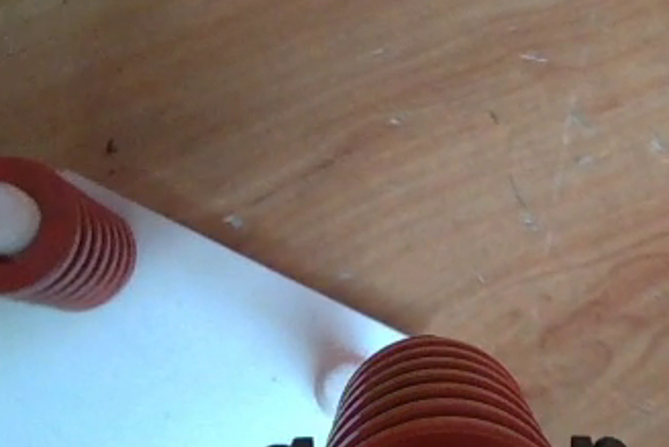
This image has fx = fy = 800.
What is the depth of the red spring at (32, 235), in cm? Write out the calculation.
Real size ≈ 2.8 cm
Edges: (20, 298), (46, 168)
Apparent size = √((46 - 20)² + (298 - 168)²) = 133 px
Distance from the camera = focal length · real size / apparent size = 800 · 2.8 / 133 = 16.8 cm
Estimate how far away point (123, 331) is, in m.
0.212
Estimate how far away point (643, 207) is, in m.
0.254
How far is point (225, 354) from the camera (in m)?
0.213
